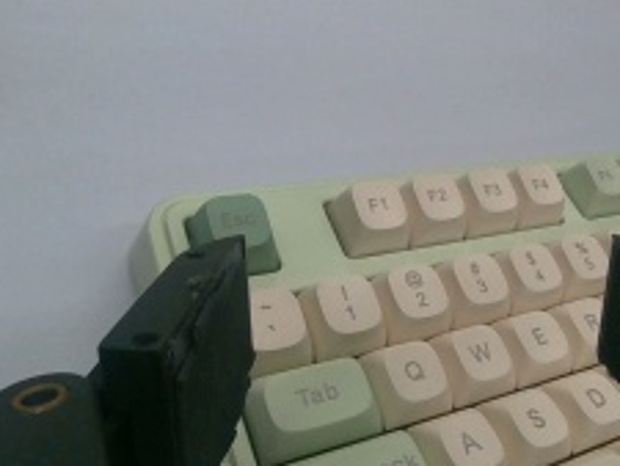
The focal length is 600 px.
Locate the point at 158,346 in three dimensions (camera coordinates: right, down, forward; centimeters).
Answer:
(-1.7, 1.3, 6.8)

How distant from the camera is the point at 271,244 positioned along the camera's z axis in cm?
14.5

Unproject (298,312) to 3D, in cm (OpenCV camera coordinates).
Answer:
(-0.2, 1.8, 13.2)

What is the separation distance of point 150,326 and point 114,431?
0.012m

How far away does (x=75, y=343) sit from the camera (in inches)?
6.23

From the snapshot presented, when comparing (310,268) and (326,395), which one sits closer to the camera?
(326,395)

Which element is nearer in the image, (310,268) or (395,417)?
(395,417)

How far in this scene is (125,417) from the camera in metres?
0.068

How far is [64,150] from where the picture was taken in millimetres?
206

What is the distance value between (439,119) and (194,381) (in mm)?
213

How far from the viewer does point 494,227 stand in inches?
6.70

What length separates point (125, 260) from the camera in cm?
17.9

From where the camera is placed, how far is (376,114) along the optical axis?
25.5 centimetres

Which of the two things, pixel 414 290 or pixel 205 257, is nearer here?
pixel 205 257

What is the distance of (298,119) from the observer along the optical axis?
0.792 feet

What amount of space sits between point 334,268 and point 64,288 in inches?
2.96

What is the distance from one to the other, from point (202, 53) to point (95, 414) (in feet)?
0.710

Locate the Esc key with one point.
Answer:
[230, 230]
